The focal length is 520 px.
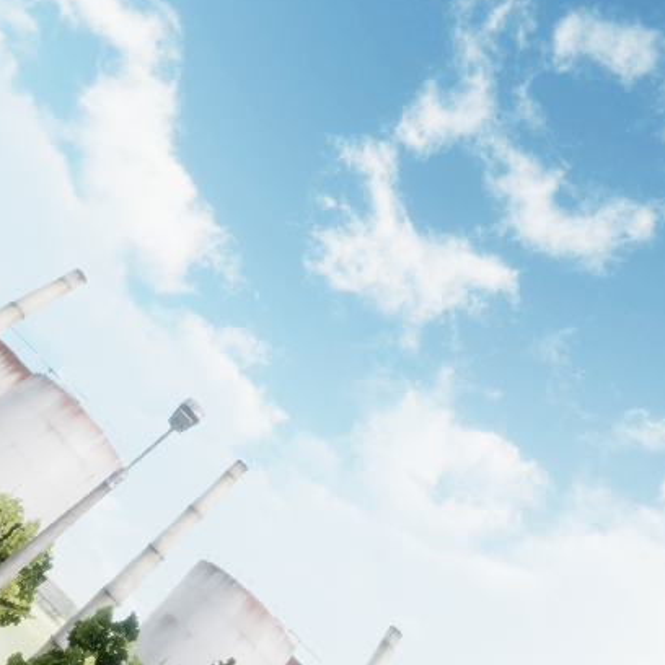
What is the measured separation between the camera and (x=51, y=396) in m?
47.6

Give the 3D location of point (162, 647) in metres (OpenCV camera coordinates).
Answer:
(-14.66, 27.32, 45.91)

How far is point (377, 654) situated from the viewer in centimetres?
5331

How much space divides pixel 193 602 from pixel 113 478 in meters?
44.1

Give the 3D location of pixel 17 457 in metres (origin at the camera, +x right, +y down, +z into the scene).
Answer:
(-26.10, 10.38, 44.33)

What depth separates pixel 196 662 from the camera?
4515 centimetres

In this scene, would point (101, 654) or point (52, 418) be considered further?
point (52, 418)

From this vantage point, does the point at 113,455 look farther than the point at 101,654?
Yes

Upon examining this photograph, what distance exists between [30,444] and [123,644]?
2885 centimetres

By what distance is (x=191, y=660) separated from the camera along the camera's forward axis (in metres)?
45.1

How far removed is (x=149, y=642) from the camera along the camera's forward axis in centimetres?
4662

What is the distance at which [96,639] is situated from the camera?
2240 centimetres

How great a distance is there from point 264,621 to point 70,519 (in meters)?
44.3

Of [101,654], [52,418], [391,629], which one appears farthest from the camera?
[391,629]

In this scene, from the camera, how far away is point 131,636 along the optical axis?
2270 centimetres

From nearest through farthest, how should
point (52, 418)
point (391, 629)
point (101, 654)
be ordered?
point (101, 654)
point (52, 418)
point (391, 629)

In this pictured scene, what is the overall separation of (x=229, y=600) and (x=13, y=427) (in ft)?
79.8

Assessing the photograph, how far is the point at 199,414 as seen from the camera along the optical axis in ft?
33.2

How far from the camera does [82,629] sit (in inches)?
874

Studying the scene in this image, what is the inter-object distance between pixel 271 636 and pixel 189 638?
7298 millimetres

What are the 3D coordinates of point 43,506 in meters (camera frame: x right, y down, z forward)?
(-24.47, 14.76, 45.28)

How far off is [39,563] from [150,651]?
31670mm

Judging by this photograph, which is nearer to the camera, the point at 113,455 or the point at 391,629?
the point at 113,455
